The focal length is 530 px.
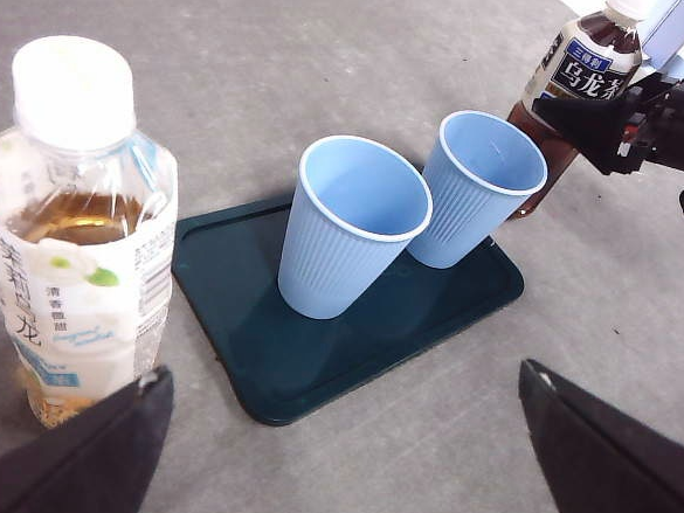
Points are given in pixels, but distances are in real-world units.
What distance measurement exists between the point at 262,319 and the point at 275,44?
1.136ft

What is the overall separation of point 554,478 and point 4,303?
0.642 ft

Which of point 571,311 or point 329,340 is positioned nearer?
point 329,340

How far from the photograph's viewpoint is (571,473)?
98 mm

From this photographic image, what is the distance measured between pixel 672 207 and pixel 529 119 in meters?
0.314

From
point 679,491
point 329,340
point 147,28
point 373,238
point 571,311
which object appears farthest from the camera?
point 147,28

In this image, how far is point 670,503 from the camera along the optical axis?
71 millimetres

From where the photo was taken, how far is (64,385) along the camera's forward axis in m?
0.232

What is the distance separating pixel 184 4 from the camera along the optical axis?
565mm

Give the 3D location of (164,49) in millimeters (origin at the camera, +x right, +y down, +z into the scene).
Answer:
(-169, -197, 508)

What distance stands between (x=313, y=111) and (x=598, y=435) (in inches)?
18.74

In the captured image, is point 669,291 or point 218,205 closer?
point 218,205

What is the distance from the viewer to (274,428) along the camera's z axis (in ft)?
1.061

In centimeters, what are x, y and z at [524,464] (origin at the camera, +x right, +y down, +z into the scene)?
(12.4, 14.1, 36.3)

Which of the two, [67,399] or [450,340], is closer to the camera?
[67,399]

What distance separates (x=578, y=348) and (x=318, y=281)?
0.248 metres

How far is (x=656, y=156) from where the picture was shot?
38.6 centimetres

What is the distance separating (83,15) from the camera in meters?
0.500

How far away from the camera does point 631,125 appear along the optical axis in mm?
380

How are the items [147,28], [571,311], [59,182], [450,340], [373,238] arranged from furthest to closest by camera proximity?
[147,28], [571,311], [450,340], [373,238], [59,182]

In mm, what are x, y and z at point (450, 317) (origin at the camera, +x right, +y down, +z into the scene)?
(85, 48, 416)

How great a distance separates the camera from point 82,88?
5.69 inches

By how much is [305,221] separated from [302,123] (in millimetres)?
234
